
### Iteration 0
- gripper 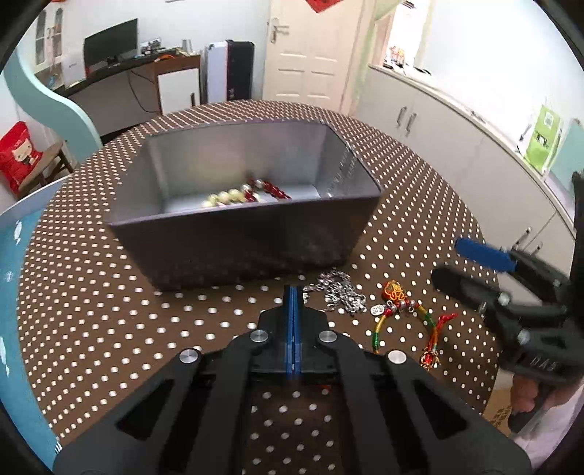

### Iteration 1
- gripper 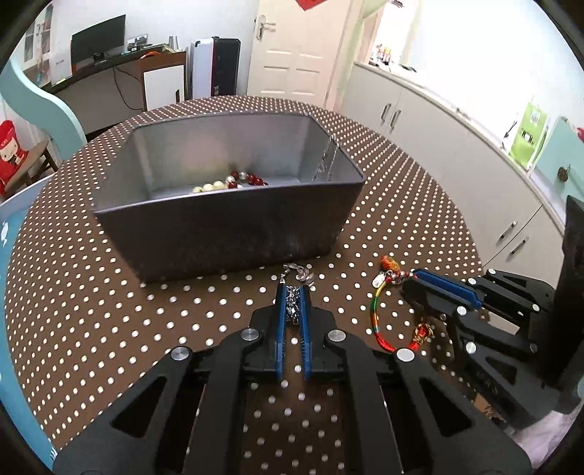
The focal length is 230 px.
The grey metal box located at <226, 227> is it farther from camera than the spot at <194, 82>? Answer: No.
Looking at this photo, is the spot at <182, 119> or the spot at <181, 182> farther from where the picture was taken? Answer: spot at <181, 182>
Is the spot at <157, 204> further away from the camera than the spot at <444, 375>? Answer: No.
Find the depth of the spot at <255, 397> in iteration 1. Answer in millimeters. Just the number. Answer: 94
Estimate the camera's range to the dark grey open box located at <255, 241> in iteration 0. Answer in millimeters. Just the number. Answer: 110
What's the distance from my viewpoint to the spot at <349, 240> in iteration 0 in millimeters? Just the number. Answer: 132
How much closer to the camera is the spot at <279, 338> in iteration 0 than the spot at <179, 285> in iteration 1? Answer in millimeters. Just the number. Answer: 45
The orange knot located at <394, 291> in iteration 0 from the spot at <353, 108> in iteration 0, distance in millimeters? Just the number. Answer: 2494
